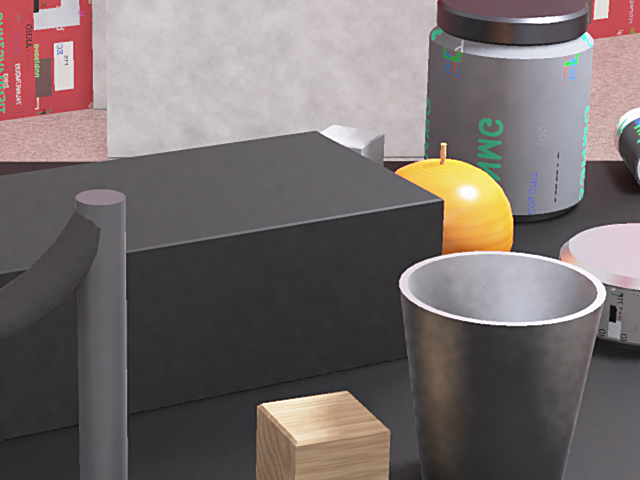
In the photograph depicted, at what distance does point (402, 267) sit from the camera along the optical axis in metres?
0.963

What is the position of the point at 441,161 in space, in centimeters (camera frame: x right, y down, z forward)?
(5.8, -3.7, 103.6)

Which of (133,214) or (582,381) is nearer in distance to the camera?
(582,381)

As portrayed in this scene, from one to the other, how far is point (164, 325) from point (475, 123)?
0.289 metres

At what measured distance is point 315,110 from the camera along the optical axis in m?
4.062

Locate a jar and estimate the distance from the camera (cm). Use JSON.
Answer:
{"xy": [513, 97], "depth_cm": 112.9}

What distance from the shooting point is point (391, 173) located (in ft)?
3.262

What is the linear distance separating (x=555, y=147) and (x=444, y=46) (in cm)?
7.9

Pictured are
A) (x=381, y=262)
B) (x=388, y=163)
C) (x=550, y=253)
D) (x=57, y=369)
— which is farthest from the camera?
(x=388, y=163)

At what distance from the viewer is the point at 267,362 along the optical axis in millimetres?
942

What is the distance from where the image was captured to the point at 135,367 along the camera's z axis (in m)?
0.909

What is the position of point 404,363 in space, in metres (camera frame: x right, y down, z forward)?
(0.038, 0.055, 0.974)

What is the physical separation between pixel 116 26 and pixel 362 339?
10.072ft

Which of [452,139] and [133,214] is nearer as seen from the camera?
[133,214]

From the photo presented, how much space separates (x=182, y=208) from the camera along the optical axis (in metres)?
0.941

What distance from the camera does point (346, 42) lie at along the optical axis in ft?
13.196

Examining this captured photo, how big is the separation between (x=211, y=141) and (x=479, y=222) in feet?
10.061

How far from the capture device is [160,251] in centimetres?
89.8
